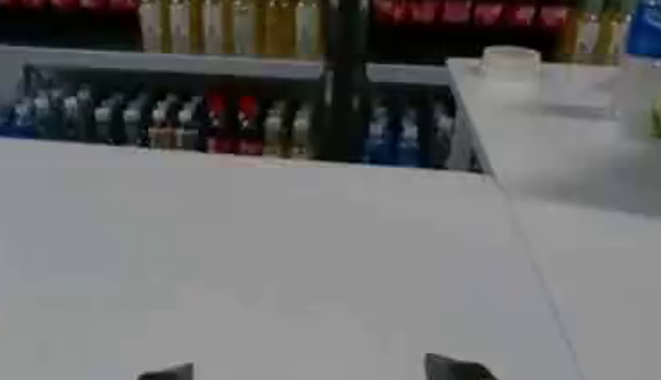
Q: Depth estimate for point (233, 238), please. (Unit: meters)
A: ~0.528m
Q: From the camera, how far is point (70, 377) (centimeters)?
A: ~35.7cm
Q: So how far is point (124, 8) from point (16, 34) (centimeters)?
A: ~29.0cm
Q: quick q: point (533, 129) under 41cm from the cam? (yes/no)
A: no
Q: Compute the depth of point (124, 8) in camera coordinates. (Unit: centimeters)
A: ~139.1cm
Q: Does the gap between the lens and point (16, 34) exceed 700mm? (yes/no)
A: yes
